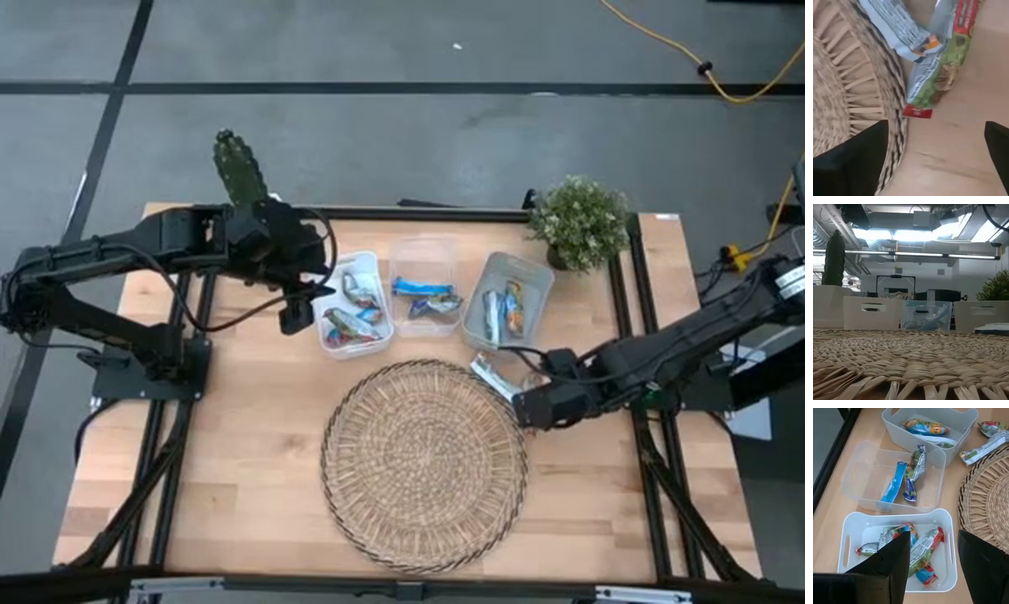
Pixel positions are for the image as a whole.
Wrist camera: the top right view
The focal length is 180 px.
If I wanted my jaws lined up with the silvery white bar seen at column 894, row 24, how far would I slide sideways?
left 3.1 centimeters
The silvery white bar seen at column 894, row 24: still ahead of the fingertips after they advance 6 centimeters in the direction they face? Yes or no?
no
